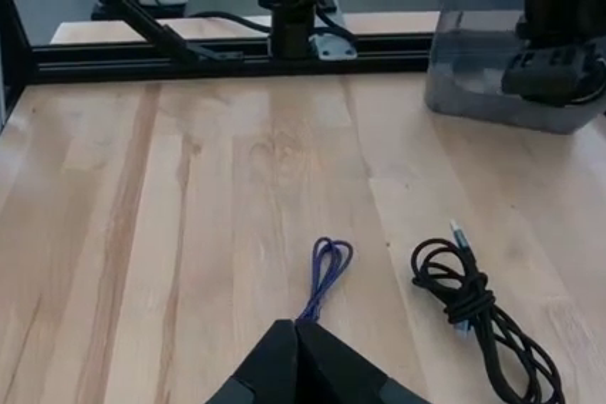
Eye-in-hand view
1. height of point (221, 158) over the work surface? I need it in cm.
0.0
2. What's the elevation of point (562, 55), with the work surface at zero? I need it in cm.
11.6
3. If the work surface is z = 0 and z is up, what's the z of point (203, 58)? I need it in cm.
2.2
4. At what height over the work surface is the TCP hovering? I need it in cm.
21.4
